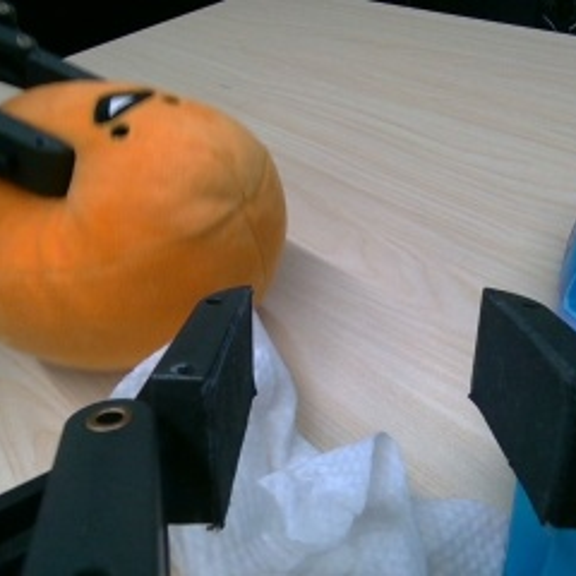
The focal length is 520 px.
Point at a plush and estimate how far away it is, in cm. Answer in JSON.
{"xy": [80, 272], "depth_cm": 17.5}
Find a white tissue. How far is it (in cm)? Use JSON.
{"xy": [327, 517], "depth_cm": 16.0}
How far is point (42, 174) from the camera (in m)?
0.172
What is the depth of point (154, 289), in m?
0.180
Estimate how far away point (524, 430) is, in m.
0.082
